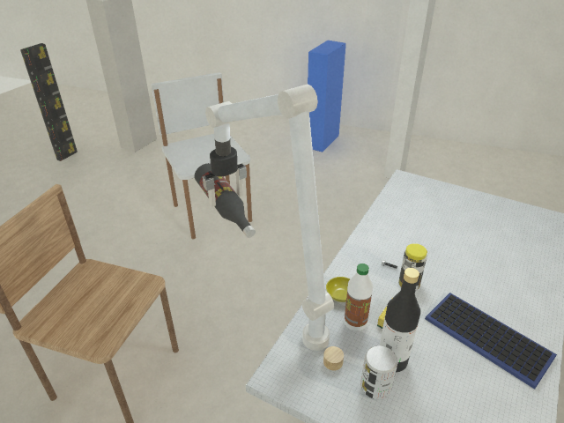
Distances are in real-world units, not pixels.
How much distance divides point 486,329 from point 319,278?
1.651 ft

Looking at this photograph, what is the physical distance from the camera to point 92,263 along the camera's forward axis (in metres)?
2.03

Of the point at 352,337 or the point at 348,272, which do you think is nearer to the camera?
the point at 352,337

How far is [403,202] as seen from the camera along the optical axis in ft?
5.66

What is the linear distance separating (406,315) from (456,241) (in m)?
0.61

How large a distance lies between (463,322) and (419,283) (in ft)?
0.53

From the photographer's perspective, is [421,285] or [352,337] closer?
[352,337]

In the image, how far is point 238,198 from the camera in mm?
1348

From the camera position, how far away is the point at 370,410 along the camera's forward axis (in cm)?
106.3

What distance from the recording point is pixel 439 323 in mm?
1246

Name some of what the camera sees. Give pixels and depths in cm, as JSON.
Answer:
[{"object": "keyboard", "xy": [493, 339], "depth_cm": 119.9}, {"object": "bottle", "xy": [226, 200], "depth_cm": 133.5}, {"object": "jar", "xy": [413, 260], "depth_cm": 129.0}]

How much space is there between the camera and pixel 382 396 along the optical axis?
107.3 centimetres

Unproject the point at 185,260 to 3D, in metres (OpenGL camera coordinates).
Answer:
(-0.561, -0.285, -2.722)

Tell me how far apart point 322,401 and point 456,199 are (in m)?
0.99

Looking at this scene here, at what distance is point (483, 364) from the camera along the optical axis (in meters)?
1.16

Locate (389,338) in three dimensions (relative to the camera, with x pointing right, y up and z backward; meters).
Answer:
(0.251, -0.298, -1.087)

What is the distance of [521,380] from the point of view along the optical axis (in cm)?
111.8

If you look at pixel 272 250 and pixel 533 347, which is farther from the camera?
pixel 272 250
